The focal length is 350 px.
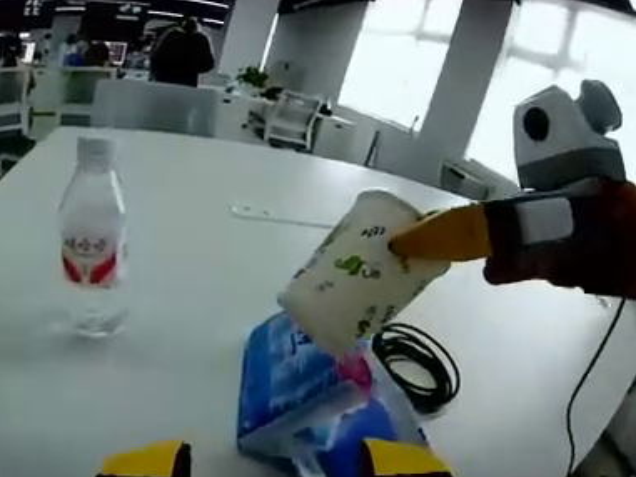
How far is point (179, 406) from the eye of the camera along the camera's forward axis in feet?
0.747

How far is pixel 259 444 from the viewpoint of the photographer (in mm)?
209

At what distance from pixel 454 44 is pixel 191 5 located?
444.0 cm

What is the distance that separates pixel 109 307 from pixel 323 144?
3413mm

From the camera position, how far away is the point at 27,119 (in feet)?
6.208

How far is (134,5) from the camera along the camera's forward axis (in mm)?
2411

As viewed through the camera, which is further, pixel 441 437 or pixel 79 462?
pixel 441 437

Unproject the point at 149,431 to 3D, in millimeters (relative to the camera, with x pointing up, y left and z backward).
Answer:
(-133, 116, -198)

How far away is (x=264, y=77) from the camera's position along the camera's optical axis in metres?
3.433

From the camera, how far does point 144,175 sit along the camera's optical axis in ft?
2.029

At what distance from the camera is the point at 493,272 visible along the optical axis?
0.188 metres

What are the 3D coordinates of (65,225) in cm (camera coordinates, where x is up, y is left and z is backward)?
(1.5, 17.5, -20.2)

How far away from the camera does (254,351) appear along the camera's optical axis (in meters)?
0.289

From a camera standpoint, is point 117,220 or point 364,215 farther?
point 117,220

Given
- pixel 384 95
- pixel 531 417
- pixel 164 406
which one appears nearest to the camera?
pixel 164 406

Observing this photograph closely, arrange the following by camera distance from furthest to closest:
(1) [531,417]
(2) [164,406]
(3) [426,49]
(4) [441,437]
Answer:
1. (3) [426,49]
2. (1) [531,417]
3. (4) [441,437]
4. (2) [164,406]

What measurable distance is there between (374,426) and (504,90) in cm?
303.3

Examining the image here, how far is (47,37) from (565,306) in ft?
14.802

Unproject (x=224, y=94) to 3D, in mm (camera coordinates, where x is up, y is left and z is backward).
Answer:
(1268, 760, -2789)

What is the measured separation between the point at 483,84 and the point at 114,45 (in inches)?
127.68

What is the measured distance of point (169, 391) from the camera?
9.31 inches

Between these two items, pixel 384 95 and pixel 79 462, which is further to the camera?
pixel 384 95

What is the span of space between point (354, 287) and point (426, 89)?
3628mm
